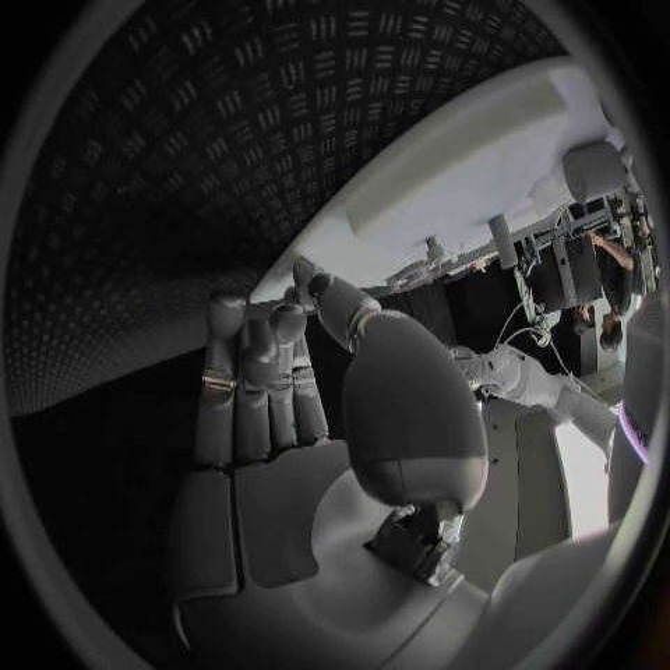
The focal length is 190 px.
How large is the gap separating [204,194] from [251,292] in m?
0.101

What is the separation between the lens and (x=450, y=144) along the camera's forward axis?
4.6 centimetres

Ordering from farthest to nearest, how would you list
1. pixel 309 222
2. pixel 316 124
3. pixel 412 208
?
pixel 309 222
pixel 412 208
pixel 316 124

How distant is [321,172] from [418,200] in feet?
0.132

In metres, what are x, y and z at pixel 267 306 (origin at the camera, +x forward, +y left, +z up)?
(0.205, 0.071, 0.025)

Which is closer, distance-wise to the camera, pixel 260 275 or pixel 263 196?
pixel 263 196

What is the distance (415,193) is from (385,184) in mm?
12

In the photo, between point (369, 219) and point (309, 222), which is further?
point (309, 222)

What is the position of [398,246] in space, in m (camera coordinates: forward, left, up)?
(0.113, -0.045, 0.046)

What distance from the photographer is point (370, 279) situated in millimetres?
263

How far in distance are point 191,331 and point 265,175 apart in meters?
0.159

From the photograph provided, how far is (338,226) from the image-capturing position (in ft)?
0.315

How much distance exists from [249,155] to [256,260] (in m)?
0.065

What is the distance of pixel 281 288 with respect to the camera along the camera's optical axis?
0.152 meters

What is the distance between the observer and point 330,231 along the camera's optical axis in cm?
9.7

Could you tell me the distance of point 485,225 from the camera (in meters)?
0.125

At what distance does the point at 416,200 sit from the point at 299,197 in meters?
0.050

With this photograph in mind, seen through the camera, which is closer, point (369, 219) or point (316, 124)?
point (316, 124)

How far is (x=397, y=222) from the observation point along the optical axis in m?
0.081

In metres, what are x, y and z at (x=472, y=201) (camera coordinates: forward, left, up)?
(0.077, -0.079, 0.059)

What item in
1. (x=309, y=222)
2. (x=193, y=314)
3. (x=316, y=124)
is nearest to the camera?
(x=316, y=124)

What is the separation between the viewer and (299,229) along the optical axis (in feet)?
0.319

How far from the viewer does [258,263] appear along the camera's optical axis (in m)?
0.111
